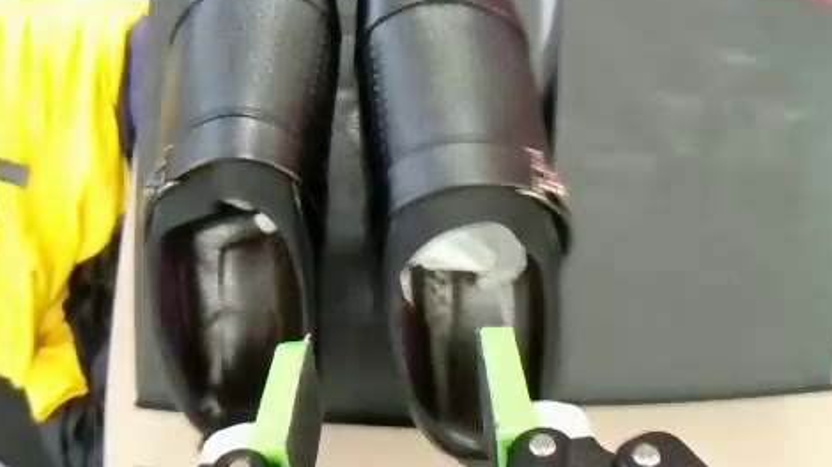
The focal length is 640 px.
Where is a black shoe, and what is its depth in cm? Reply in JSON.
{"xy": [236, 186], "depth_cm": 23.1}
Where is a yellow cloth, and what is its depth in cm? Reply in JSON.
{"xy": [39, 52], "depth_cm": 60.5}
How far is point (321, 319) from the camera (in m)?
0.33
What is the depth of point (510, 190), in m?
0.24
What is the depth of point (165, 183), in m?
0.25
